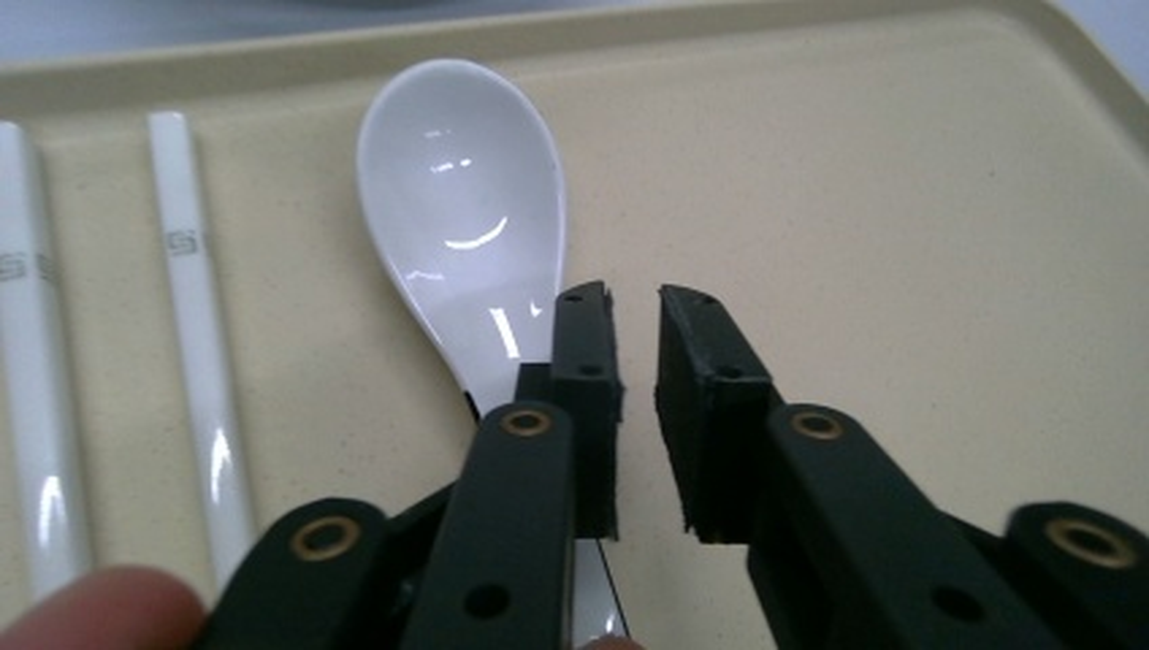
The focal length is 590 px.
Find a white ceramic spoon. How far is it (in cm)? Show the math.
Location: (462, 169)
Opposite edges: (387, 270), (562, 182)
Size in pixels = √((562 - 387)² + (270 - 182)²) = 196 px
Real size ≈ 4.3 cm
Distance from the camera = focal length · real size / size in pixels = 590 · 4.3 / 196 = 12.9 cm
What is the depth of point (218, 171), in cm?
12.3
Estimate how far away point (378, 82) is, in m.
0.141
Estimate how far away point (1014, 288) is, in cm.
17.9
